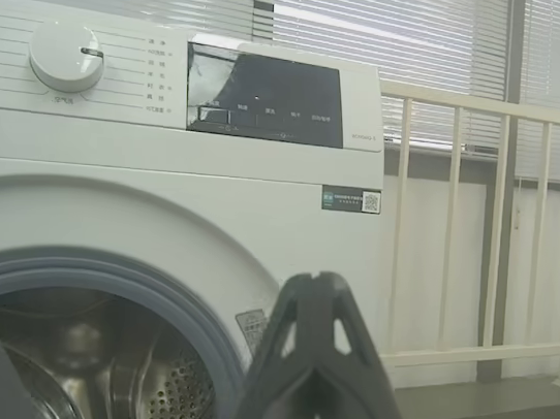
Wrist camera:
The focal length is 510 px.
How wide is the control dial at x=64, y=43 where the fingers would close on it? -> about 5.5 cm
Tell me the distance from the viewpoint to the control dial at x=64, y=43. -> about 40.0 cm
